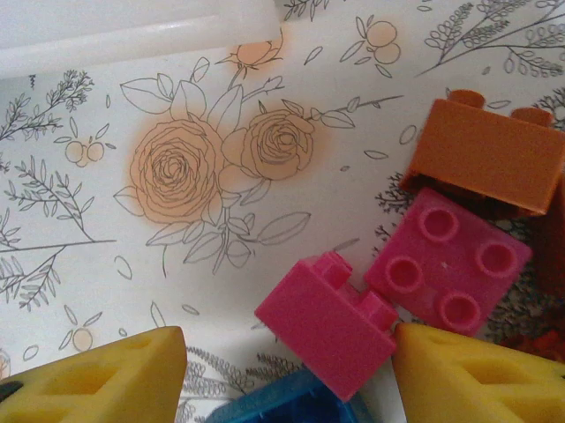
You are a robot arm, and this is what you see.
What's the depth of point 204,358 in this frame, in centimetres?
12.4

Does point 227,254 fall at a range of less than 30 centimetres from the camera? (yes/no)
yes

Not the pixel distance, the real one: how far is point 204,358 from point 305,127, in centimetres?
9.1

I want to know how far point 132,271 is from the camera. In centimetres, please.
13.4

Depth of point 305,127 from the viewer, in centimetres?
12.3

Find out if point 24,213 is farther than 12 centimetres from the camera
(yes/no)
yes

